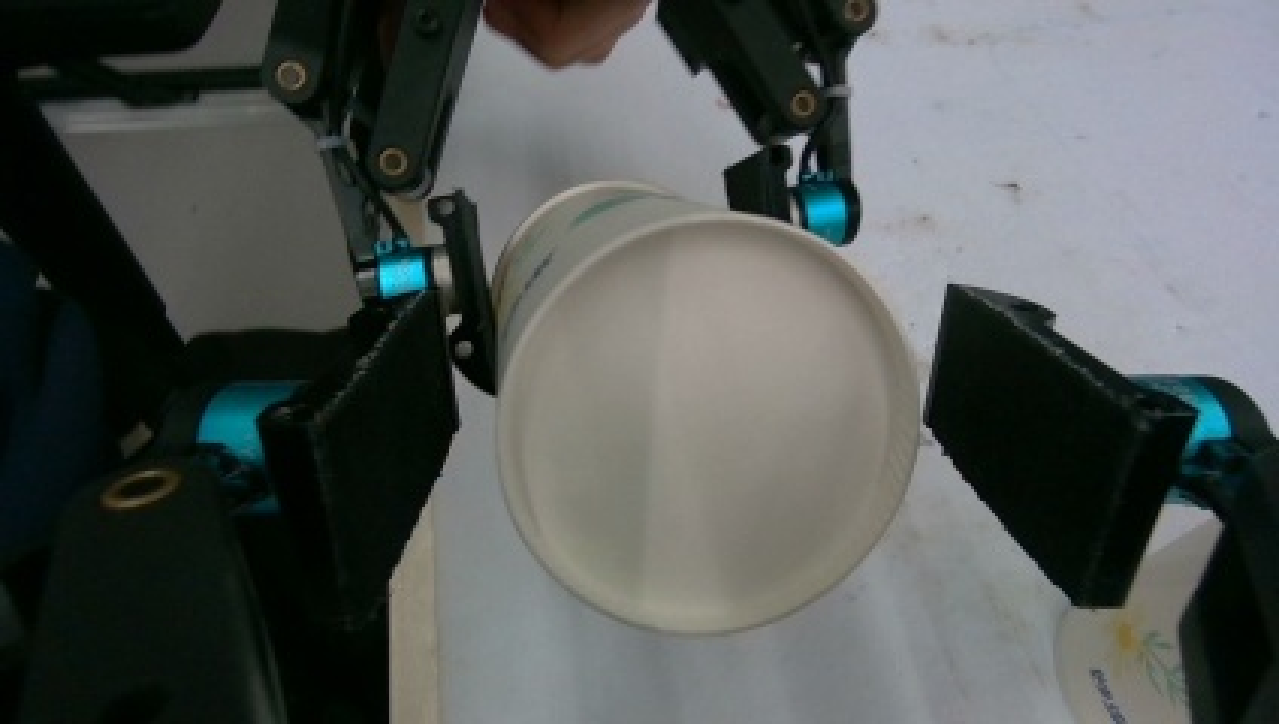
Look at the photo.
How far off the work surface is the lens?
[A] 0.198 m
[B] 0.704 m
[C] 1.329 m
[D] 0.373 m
[A]
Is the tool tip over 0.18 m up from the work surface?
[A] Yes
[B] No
[B]
